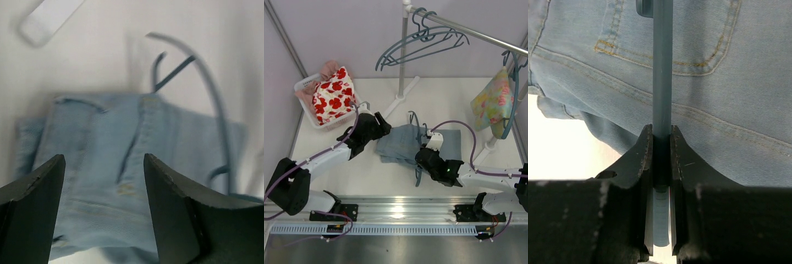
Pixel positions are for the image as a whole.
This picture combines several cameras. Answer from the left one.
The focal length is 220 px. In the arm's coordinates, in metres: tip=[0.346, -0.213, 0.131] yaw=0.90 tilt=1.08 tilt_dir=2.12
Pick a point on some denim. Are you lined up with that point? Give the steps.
Denim: pixel (110, 137)
Spot straight below the gripper: (49, 155)
Error right in the picture: about 0.067 m
Error up in the picture: about 0.021 m
Picture right, in the arm's axes = (cos(yaw), sin(yaw)) = (cos(0.90), sin(0.90)) = (0.622, 0.783)
Picture up, in the arm's axes = (-sin(yaw), cos(yaw)) = (-0.783, 0.622)
Move = error right * picture right + error up * picture up = 0.067 * (0.622, 0.783) + 0.021 * (-0.783, 0.622) = (0.025, 0.066) m
New position = tip + move = (0.346, -0.213) + (0.025, 0.066) = (0.371, -0.147) m
Length of the move = sqrt(0.025^2 + 0.066^2) = 0.071 m
Lined up (within 0.02 m)? 0.071 >= 0.02, so no
